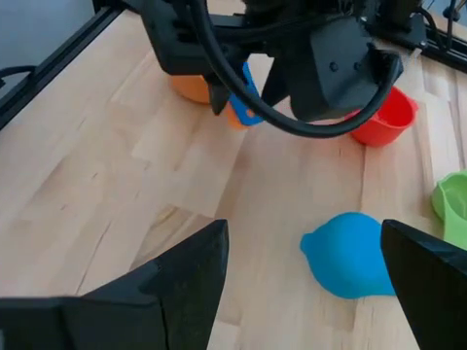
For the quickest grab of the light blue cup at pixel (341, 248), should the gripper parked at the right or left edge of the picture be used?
Right
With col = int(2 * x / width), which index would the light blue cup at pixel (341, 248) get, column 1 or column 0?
Column 1
